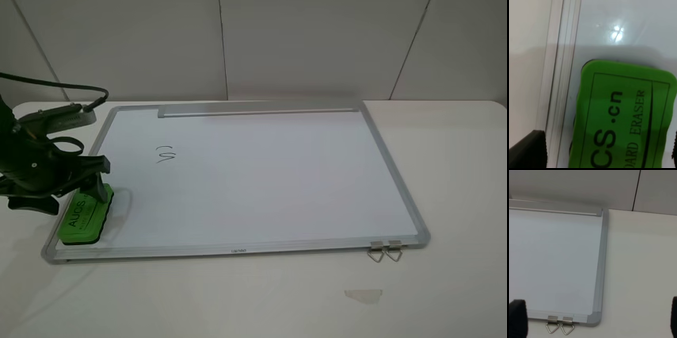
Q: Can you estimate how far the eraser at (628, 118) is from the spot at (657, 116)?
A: 0.7 in
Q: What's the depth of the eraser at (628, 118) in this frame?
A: 4.7 in
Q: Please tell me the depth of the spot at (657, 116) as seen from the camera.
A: 4.7 in
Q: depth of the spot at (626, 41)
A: 5.4 in
